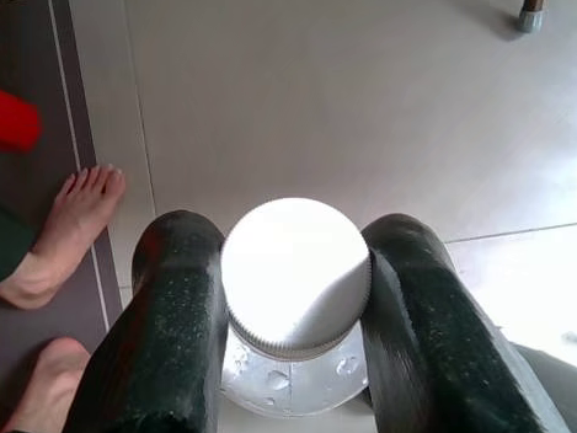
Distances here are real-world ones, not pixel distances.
how far away is point <222, 148> from point <180, 367>
Roughly is fine. Don't use digits.
Answer: sixty-six centimetres
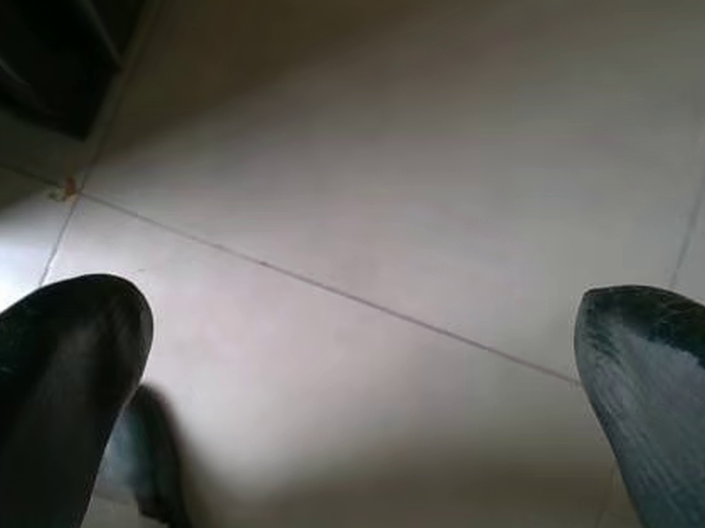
how far away is point <381, 71> from point <609, 100>
Roughly is fine. Don't use digits.
Answer: twenty-seven centimetres
